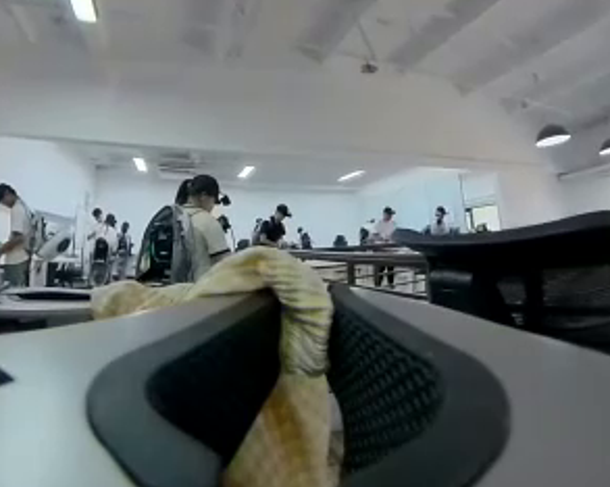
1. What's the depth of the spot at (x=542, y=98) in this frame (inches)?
About 191.0 in.
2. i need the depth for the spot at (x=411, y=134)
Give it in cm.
About 477.5 cm.
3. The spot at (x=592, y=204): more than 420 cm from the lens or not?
Yes.
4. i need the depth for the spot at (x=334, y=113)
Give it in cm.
About 428.0 cm.
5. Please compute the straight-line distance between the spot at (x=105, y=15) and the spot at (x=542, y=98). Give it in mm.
About 7474 mm.
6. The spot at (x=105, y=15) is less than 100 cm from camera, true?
No.
